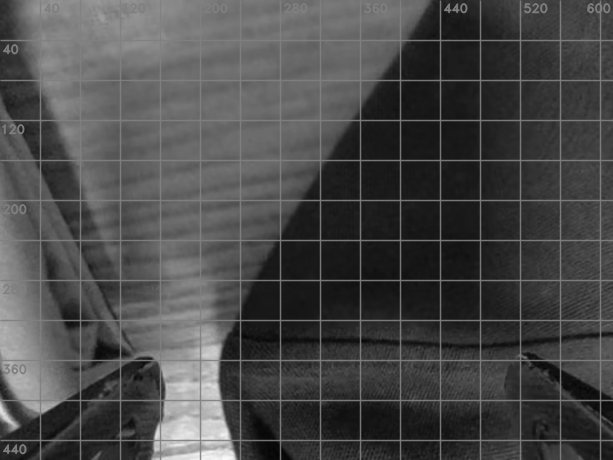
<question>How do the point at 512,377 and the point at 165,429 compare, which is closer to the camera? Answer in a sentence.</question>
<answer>The point at 512,377 is in front.</answer>
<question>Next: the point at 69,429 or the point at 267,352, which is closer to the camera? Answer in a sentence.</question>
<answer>The nearer one is the point at 69,429.</answer>
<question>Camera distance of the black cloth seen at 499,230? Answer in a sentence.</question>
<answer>It's about 10.9 centimetres away.</answer>
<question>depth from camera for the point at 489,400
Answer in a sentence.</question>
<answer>It's roughly 11.5 centimetres from the lens.</answer>
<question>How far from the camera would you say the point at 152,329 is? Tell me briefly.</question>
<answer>12.0 centimetres, roughly.</answer>
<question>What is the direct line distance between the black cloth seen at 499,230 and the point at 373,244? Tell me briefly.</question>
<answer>Best guess: 3.4 centimetres.</answer>
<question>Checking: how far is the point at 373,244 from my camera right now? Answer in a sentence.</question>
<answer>I'd estimate 11.2 centimetres.</answer>
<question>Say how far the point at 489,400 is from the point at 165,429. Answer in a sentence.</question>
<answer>I get 9.5 centimetres.</answer>
